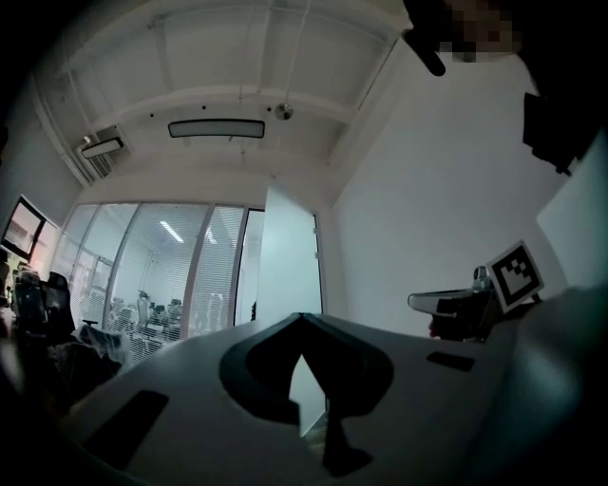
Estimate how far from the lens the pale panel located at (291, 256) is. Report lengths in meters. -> 1.189 m
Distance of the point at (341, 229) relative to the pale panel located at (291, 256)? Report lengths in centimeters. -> 83.8 cm
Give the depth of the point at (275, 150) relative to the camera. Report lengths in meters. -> 2.373 m
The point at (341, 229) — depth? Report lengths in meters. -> 1.733 m
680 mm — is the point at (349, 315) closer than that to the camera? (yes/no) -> no
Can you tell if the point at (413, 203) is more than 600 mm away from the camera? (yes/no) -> yes
